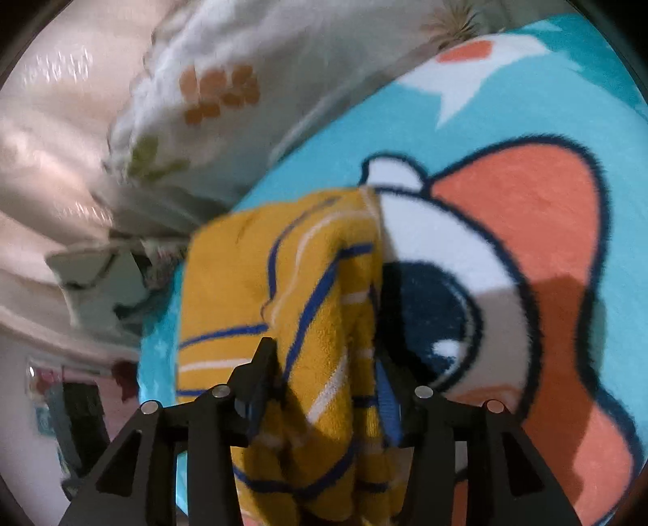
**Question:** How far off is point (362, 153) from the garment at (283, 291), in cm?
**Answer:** 13.4

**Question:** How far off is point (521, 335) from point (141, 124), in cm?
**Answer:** 33.8

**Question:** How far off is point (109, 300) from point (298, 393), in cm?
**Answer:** 47.2

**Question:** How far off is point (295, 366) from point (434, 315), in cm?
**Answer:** 7.4

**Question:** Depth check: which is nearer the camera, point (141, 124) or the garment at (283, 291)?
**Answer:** garment at (283, 291)

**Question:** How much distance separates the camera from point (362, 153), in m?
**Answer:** 0.181

